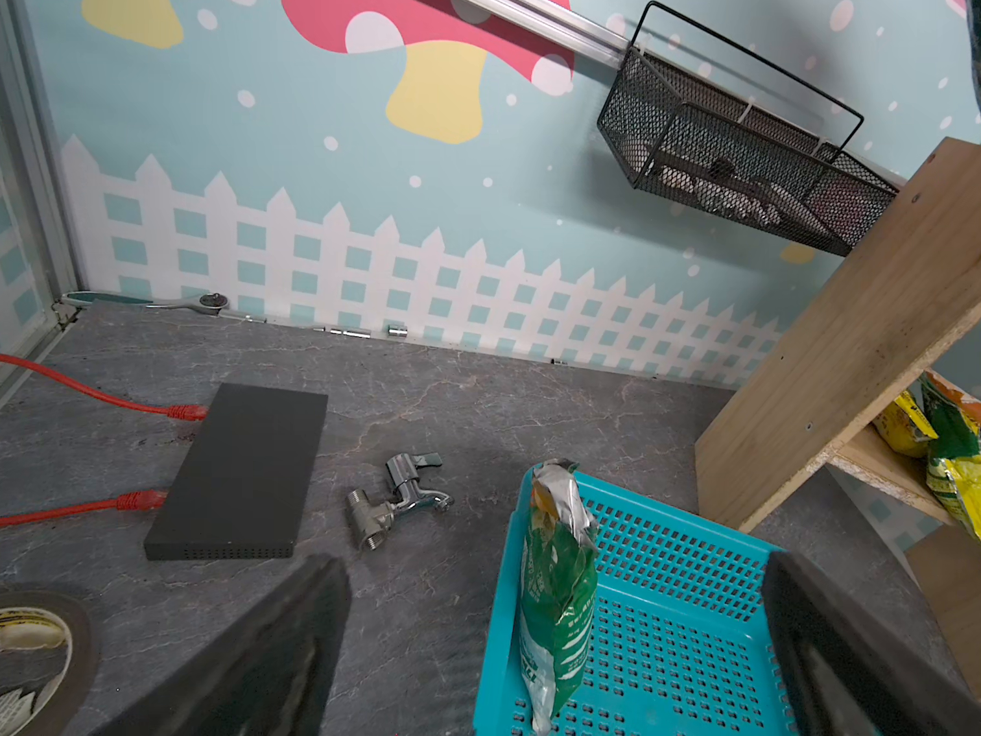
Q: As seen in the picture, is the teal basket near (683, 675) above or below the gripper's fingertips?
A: Below.
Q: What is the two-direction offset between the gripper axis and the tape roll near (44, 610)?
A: 33.0cm to the left / 19.1cm down.
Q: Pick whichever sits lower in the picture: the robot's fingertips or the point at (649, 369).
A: The robot's fingertips.
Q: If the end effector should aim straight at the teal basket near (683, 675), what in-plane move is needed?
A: 13.0cm to the right / 37.1cm down.
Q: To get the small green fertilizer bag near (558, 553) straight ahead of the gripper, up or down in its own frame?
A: Down.
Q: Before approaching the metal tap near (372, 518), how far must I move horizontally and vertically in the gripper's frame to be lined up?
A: 16.4cm to the left / 23.8cm down.
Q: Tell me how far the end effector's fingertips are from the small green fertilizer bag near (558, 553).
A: 21.6cm.
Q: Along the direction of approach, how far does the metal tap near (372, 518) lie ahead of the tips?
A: 22.8cm.
